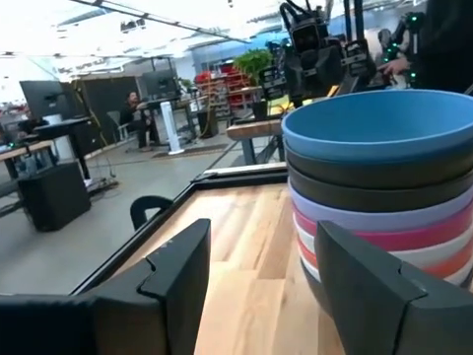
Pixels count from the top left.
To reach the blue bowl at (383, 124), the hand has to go right.
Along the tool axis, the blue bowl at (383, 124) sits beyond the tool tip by 0.219 m.
